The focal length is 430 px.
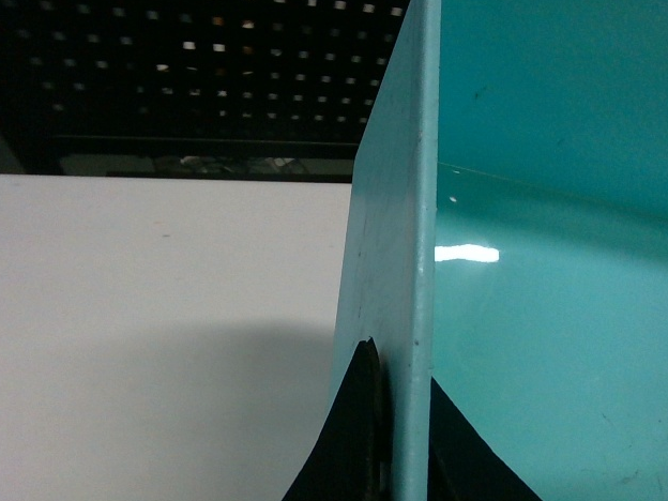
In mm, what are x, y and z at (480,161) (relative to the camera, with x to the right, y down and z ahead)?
(65, -40, 192)

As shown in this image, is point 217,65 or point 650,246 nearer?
point 650,246

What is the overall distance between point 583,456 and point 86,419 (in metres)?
0.280

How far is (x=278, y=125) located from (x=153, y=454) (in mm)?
467

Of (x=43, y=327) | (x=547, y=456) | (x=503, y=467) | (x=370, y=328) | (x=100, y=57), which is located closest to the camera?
(x=503, y=467)

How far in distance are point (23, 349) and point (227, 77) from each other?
419 millimetres

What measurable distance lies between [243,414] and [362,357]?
0.744 feet

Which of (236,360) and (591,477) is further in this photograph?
(236,360)

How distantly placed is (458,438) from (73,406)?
289 millimetres

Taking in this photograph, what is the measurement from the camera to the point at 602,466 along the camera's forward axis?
0.183 m

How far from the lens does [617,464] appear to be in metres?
0.185

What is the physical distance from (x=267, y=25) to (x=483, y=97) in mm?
477

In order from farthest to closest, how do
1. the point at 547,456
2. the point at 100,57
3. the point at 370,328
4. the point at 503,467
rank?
the point at 100,57 > the point at 547,456 > the point at 370,328 > the point at 503,467

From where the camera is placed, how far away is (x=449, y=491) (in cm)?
6.1

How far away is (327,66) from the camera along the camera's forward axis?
0.596 m

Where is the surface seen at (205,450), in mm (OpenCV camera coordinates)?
(-81, 126, 272)

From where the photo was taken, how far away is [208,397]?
0.951ft

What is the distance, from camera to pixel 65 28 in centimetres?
52.6

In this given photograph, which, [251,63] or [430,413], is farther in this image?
[251,63]

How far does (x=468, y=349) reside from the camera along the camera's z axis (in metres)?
0.177

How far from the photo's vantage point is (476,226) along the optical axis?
0.632 feet

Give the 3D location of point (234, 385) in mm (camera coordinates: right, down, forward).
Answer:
(-68, 93, 296)

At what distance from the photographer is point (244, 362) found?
306mm
